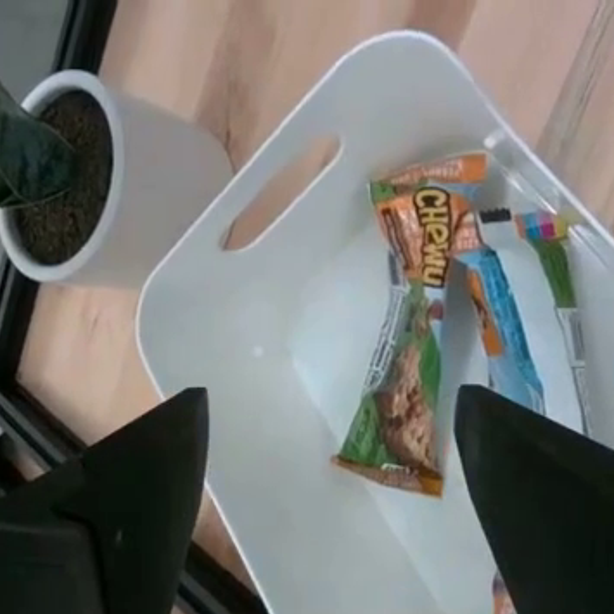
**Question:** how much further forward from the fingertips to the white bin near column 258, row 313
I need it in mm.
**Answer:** 140

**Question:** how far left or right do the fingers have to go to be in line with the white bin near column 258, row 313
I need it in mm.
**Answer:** left 22

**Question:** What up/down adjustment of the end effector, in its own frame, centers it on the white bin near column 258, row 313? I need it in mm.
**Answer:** down 29

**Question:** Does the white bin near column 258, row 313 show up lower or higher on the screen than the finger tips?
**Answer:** higher

